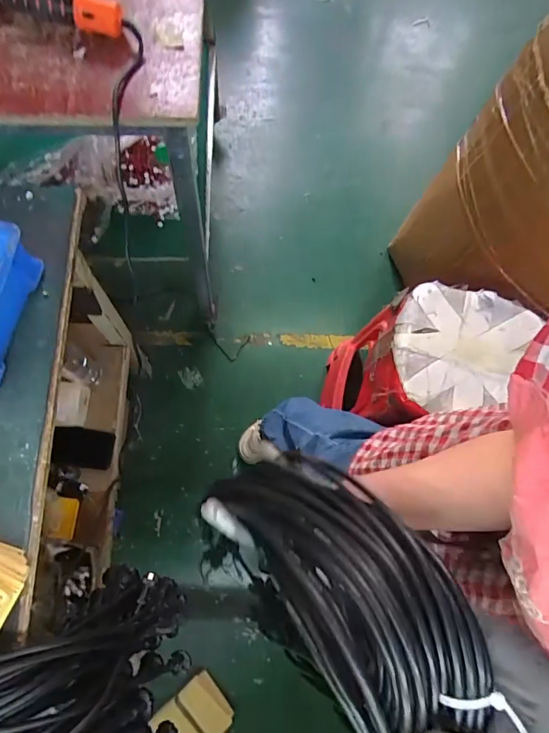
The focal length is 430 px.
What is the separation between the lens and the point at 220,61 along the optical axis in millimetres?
1541

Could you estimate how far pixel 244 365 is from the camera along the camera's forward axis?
1.332m

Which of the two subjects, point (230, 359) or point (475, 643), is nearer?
point (475, 643)

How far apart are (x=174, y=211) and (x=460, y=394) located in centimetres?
76.2

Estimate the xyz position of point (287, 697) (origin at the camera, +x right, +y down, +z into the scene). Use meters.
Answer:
(0.031, 0.858, 1.093)

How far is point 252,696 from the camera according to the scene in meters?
1.086

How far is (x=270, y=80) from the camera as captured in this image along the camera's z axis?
163.6 cm

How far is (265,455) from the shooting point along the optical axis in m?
1.197

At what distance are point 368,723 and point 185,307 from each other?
1.153m

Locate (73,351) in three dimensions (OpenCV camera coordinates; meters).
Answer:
(-0.439, -0.032, 0.895)

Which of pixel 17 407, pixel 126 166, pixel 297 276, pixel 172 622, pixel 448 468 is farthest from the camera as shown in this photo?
pixel 297 276

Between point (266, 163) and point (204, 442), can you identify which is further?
point (266, 163)

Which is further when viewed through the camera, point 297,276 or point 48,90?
point 297,276

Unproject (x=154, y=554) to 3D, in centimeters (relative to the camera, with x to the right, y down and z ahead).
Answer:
(-33.5, 52.1, 115.0)

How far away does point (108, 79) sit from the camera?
582mm

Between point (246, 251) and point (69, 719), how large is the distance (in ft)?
4.143

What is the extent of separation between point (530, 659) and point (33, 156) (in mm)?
1287

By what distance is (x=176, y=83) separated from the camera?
599mm

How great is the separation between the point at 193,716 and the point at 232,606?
25.2 centimetres

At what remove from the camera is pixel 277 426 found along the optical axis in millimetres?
1082

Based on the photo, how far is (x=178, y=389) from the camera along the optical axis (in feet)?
4.249

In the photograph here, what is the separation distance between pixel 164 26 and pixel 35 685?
0.854 meters

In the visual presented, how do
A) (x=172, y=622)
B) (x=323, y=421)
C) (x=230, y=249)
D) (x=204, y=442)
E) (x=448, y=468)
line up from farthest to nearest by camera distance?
(x=230, y=249) → (x=204, y=442) → (x=323, y=421) → (x=172, y=622) → (x=448, y=468)
